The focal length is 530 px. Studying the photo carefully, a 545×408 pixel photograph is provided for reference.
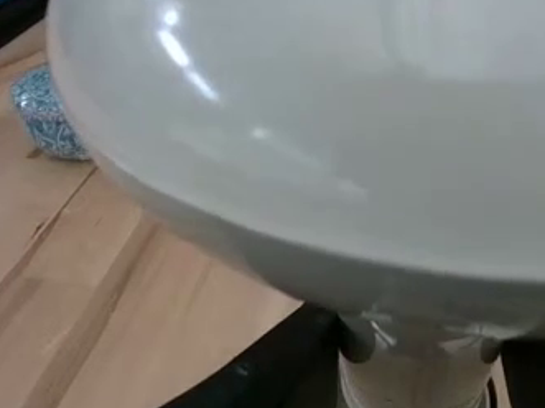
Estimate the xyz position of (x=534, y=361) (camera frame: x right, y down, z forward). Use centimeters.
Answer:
(4.1, 2.5, 7.7)

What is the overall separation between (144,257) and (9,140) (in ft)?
0.45

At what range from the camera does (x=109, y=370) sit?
0.23 metres

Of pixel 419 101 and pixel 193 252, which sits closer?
pixel 419 101

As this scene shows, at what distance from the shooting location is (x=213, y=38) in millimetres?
65

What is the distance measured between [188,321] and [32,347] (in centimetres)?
6.4

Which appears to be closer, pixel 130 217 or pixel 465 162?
pixel 465 162

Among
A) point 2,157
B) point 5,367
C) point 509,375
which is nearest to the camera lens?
point 509,375

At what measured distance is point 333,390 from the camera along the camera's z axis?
0.296 feet

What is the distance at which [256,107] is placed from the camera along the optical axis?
60 mm

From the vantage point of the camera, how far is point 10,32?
469 mm

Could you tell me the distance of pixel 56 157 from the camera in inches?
13.26

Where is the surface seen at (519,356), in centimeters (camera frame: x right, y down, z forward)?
(4.1, 2.6, 8.3)

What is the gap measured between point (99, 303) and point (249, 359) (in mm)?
197

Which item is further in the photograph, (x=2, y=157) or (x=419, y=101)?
(x=2, y=157)

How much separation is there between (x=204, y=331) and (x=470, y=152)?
0.681 ft

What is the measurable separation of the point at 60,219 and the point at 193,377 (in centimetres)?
12.5

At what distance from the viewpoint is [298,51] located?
0.06 metres

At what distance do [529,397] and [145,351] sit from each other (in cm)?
18.6

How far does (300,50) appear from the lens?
61 millimetres

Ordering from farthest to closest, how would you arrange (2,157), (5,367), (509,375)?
(2,157) > (5,367) > (509,375)

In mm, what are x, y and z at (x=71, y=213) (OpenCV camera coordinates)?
(-105, 5, 304)

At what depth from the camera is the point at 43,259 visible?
0.28m
